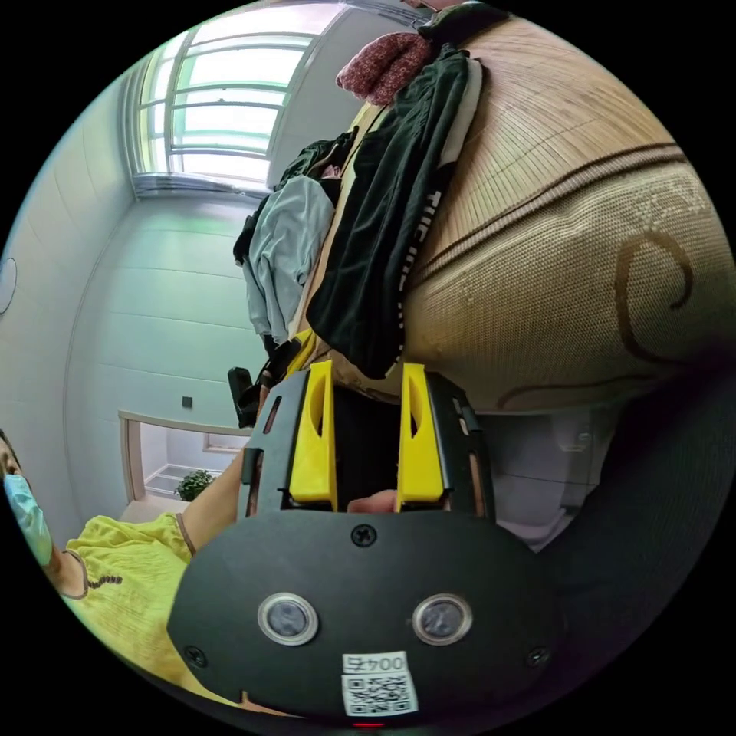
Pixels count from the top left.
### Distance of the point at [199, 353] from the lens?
Roughly 2.328 meters.

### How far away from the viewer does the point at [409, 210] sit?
Roughly 0.179 meters.

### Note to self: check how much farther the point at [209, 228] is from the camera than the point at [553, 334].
Roughly 2.277 meters.

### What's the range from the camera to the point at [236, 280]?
Roughly 2.586 meters.

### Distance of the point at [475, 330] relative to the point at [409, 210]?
Roughly 0.139 meters.

